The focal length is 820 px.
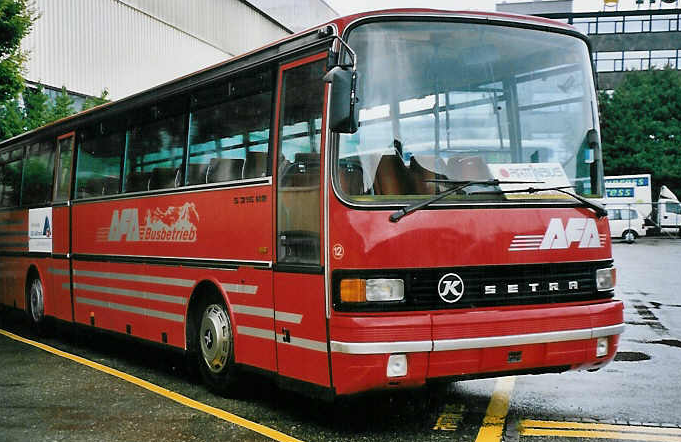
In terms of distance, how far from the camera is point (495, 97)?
6.06 m

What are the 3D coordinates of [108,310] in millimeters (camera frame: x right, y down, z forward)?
(-2698, 1041, 9492)

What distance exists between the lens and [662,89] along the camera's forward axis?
51.4 metres

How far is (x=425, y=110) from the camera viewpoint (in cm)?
572

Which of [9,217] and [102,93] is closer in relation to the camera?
[9,217]

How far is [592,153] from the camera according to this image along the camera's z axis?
645cm

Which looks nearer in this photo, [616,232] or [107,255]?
[107,255]

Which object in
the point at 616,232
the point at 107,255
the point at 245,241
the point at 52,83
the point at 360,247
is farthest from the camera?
the point at 616,232

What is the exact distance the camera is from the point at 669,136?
1998 inches

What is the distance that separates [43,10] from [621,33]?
52842mm

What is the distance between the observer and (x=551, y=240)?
19.7ft

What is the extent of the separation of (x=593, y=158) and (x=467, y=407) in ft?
7.24

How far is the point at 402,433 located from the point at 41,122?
43.8 ft

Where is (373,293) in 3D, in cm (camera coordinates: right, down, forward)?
(22, 48, 550)

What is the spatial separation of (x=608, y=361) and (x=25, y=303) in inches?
349

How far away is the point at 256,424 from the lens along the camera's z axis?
620cm

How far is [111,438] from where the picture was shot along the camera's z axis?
5.80 metres

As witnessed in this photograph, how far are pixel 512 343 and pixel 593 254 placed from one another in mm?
1057

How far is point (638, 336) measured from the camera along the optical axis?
10755 mm

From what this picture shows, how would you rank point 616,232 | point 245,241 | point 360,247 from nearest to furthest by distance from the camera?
point 360,247 < point 245,241 < point 616,232

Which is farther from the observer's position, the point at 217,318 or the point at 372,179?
the point at 217,318

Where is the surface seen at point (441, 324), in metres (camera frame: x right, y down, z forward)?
(0.67, 0.69, 5.52)

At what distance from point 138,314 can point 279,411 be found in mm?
2746
